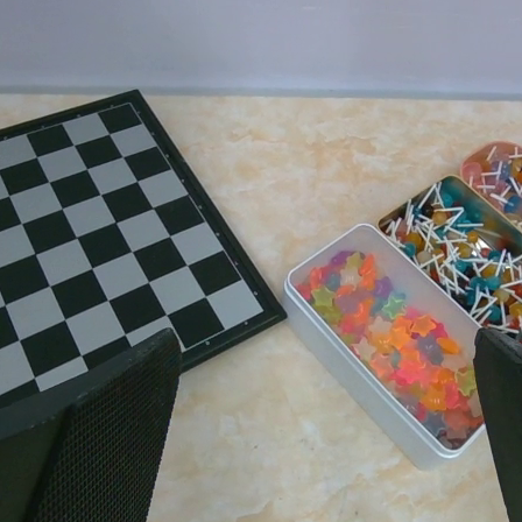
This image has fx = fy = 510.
Along the line the hand is pointing, how far ahead of the fingertips does the black-and-white checkerboard near [33, 244] lie? In metres, please.
0.220
From the jaws, how far left or right is the black-and-white checkerboard near [33, 244]? In metres, please.
0.256 left
